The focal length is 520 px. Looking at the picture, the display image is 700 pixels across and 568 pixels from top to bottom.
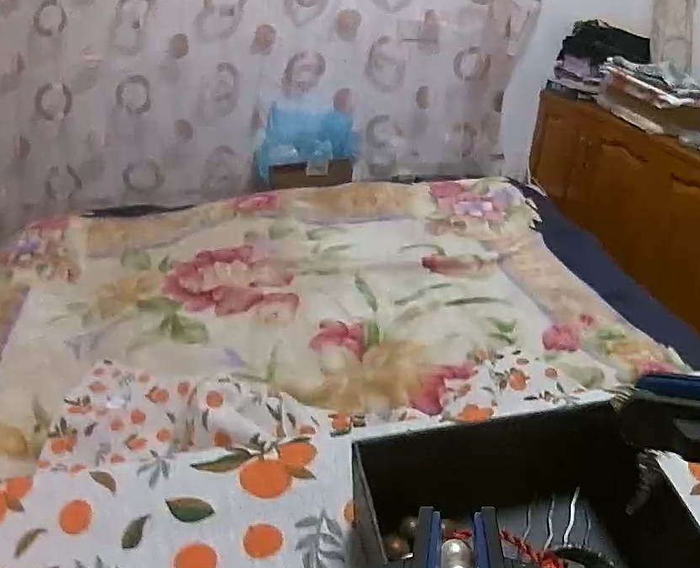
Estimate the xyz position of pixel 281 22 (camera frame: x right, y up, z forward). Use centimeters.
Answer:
(-29.0, 96.7, 173.5)

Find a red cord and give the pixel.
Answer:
(531, 550)

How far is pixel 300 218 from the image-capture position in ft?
4.07

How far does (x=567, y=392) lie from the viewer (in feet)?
2.25

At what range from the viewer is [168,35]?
164.0 cm

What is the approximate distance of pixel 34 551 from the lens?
209mm

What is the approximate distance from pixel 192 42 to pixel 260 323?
1326mm

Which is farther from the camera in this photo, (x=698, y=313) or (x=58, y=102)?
(x=58, y=102)

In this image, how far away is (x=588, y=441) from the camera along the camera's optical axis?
22.4 centimetres

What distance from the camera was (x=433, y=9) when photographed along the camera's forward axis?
70.36 inches

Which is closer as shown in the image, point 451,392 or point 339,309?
point 451,392

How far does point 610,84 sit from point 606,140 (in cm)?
21.7

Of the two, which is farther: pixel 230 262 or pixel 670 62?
pixel 670 62

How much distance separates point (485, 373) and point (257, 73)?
60.99 inches

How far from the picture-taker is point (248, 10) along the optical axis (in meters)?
1.68

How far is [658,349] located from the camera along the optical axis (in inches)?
31.74

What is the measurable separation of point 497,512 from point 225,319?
2.326 feet

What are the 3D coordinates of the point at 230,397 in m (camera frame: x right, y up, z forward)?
(-0.138, -0.122, 0.568)
